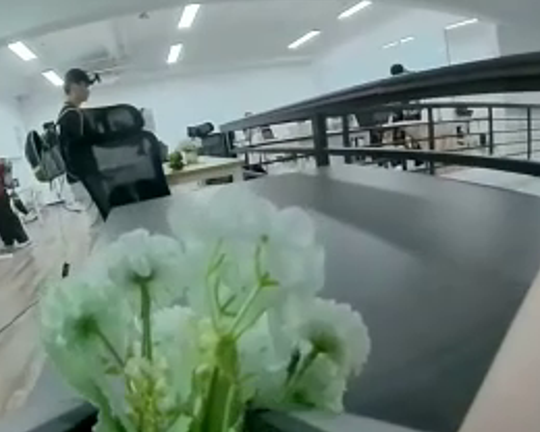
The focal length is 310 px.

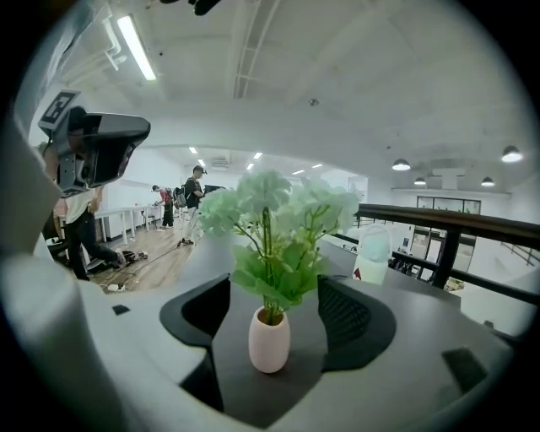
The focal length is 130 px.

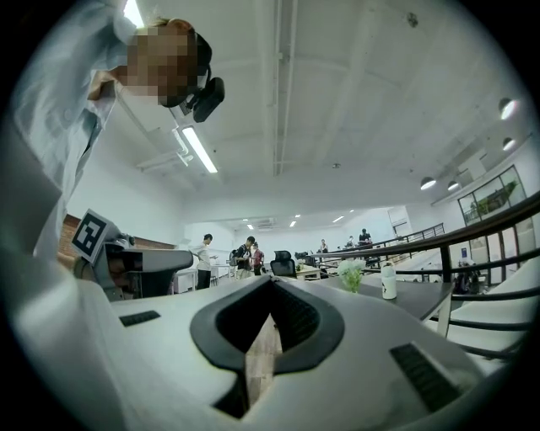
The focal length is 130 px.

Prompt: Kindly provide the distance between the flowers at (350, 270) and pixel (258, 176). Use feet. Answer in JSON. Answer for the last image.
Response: {"result_ft": 11.9}

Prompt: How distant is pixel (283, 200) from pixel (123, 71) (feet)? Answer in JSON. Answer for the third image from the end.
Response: {"result_ft": 16.7}

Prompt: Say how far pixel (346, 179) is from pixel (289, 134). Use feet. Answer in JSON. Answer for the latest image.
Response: {"result_ft": 8.1}

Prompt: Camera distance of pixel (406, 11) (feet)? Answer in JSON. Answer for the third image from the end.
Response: {"result_ft": 17.4}

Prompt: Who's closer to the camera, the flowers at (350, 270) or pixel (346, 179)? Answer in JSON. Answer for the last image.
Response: {"result": "flowers at (350, 270)"}

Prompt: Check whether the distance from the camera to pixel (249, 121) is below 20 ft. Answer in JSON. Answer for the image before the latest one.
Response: {"result": true}

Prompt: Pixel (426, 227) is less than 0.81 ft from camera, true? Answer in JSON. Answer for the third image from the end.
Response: {"result": false}

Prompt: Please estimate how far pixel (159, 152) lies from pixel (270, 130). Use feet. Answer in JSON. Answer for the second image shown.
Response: {"result_ft": 14.4}

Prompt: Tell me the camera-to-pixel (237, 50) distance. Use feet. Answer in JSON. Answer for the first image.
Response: {"result_ft": 16.9}

